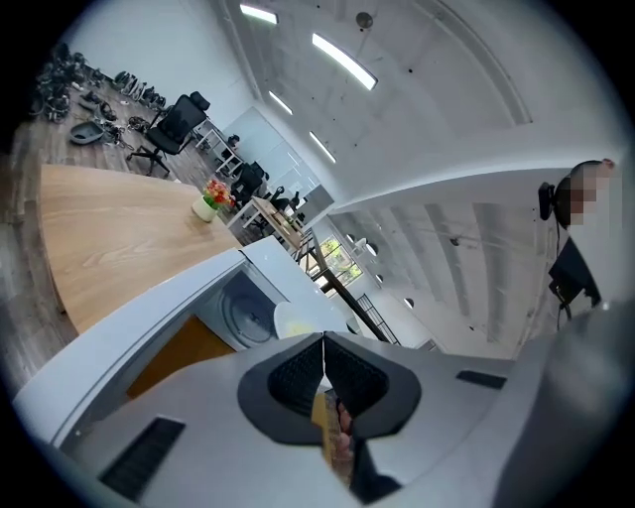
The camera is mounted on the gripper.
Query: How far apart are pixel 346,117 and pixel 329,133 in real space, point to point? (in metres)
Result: 1.00 m
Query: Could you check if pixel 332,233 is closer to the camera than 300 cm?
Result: no
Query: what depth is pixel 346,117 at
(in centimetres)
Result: 283 cm
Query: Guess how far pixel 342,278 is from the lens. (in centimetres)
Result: 570 cm
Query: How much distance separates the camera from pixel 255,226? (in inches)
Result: 144 in
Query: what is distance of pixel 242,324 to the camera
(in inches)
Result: 16 in
